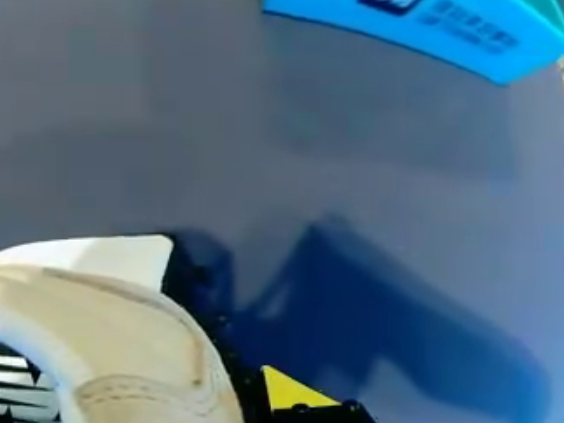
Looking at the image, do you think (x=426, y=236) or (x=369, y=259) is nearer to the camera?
(x=369, y=259)

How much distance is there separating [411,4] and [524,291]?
0.36 meters

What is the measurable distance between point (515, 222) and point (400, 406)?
27.1 centimetres

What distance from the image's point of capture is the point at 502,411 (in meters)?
0.36

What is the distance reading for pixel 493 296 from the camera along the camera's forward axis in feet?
1.21

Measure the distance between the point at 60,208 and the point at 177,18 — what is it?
0.19 m

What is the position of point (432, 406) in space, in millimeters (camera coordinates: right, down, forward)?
(161, 194, 317)

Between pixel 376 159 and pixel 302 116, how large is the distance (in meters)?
0.08

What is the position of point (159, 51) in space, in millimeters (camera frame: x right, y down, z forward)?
(-95, -132, 268)

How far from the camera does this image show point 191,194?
26.0 cm

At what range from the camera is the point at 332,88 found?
322 mm

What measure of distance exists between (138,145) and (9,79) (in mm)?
127

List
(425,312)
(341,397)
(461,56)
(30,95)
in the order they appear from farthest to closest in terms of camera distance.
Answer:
(461,56) → (425,312) → (341,397) → (30,95)

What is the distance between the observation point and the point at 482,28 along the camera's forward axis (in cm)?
31.8

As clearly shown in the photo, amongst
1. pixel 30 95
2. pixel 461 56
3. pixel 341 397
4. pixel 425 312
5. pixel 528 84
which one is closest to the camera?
pixel 30 95

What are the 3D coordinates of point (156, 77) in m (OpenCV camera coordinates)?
(-0.096, -0.107, 0.264)

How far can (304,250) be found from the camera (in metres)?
0.29

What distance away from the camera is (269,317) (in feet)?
0.88

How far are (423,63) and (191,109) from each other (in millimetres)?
274

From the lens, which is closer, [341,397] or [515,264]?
[341,397]

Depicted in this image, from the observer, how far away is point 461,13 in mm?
298

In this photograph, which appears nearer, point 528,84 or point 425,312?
point 425,312

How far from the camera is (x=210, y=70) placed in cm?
28.1
